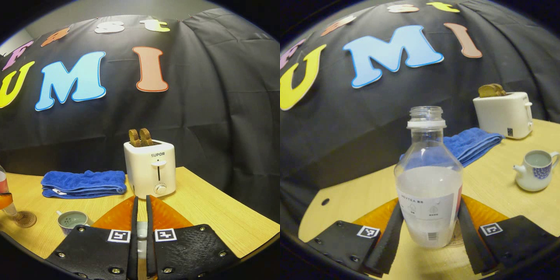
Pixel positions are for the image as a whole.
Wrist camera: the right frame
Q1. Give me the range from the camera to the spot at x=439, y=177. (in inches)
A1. Approx. 4 in.

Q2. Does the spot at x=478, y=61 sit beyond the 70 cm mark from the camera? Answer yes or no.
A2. No.

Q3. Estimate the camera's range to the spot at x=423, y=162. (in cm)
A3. Approx. 10 cm.

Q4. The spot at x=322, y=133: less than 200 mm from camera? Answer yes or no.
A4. No.

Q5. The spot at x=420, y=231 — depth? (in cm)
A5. Approx. 10 cm.

